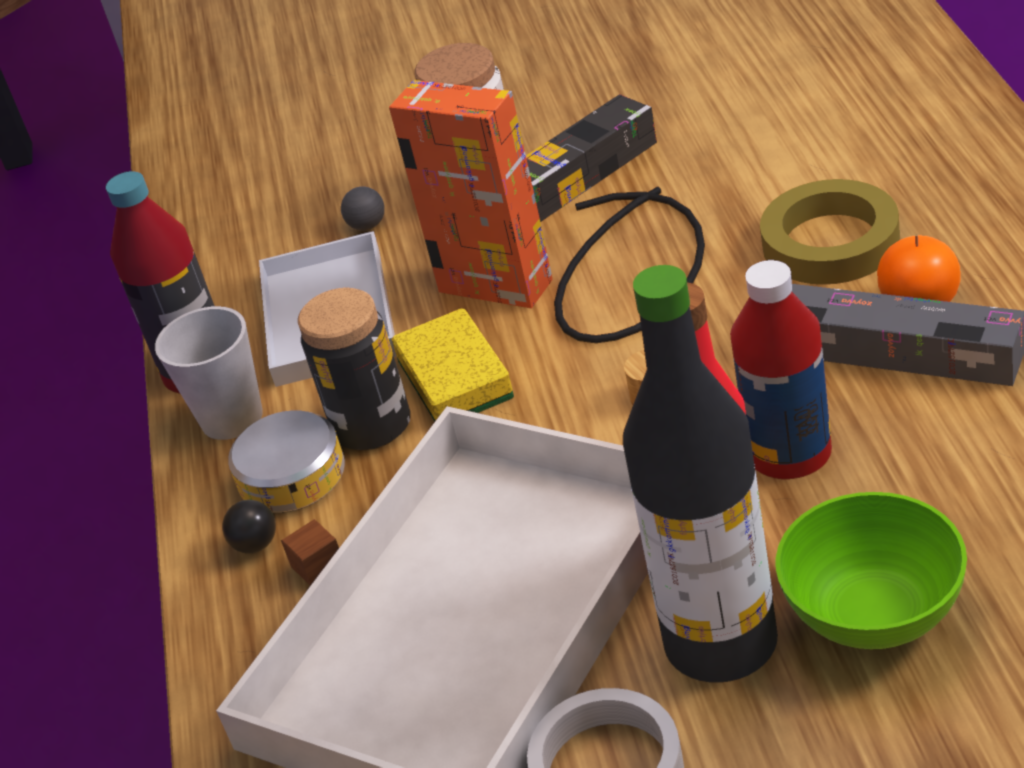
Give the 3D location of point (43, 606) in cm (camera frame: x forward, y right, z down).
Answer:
(247.2, -64.6, 30.7)

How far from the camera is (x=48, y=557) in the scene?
254.7cm

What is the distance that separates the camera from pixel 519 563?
1.27 meters

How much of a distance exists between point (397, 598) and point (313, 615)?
6.3 cm

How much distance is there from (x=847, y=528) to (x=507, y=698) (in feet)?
0.83

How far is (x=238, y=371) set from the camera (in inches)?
55.19

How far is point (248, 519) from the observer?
1.31 m

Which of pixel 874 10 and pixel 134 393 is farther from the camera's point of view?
pixel 134 393

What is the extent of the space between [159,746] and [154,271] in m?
1.00

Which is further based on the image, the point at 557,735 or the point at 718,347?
the point at 718,347

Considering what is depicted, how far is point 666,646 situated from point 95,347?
6.299ft

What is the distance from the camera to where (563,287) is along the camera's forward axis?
1.50 meters

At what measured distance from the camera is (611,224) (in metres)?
1.56

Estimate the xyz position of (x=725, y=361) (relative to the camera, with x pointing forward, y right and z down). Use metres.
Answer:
(1.399, 0.167, -0.018)

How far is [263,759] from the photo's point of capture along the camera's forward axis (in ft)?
3.88

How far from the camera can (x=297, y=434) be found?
1375 mm

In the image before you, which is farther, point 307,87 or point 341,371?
point 307,87

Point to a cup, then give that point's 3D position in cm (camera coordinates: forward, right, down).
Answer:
[218,379], at (139.3, -22.8, -0.4)
